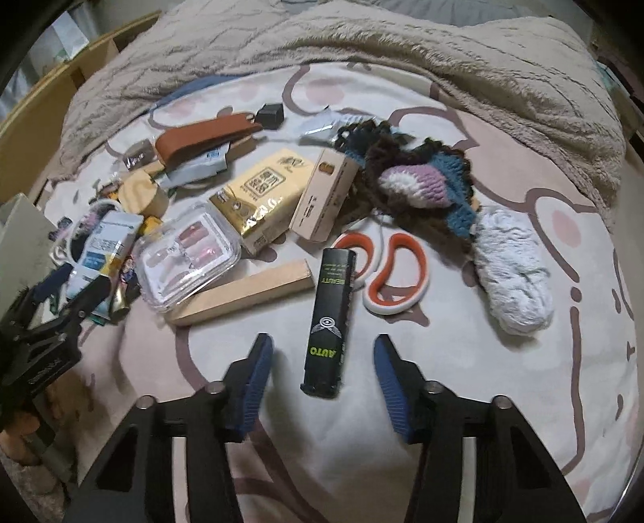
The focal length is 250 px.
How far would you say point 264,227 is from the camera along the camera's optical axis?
148 millimetres

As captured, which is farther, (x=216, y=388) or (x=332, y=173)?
(x=332, y=173)

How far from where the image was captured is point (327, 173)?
5.24 inches

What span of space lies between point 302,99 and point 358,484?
35.1 cm

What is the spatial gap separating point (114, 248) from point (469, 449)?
0.290 meters

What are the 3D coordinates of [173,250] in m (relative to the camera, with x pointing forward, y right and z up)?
(0.148, -0.104, 0.019)

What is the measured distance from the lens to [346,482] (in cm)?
9.9

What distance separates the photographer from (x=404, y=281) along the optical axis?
0.141 m

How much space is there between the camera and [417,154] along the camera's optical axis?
133mm

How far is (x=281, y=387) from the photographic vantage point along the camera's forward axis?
126mm

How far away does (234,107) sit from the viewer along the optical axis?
249 mm

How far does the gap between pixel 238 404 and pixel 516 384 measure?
149 mm

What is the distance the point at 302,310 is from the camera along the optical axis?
14.3 cm

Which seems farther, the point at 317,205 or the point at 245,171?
the point at 245,171

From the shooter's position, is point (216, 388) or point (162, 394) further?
point (162, 394)

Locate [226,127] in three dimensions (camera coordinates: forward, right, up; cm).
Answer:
(19.1, -9.2, 14.1)

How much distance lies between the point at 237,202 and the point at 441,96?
26.3 centimetres
